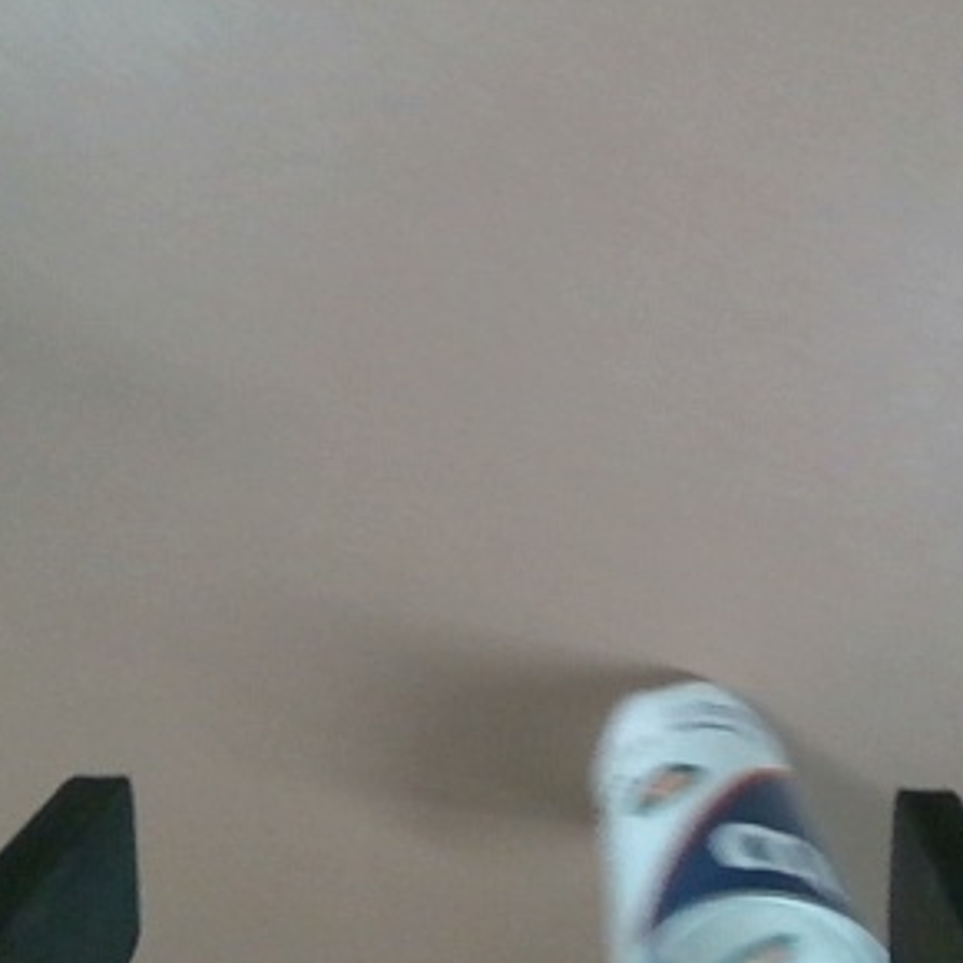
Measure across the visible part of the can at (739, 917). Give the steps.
Actual span ≈ 7.3 cm
Endpoints: (608, 927), (853, 910)
Span in the image = √((853 - 608)² + (927 - 910)²) = 246 px
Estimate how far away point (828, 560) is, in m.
0.549
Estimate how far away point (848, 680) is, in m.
0.553
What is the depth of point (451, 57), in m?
0.530
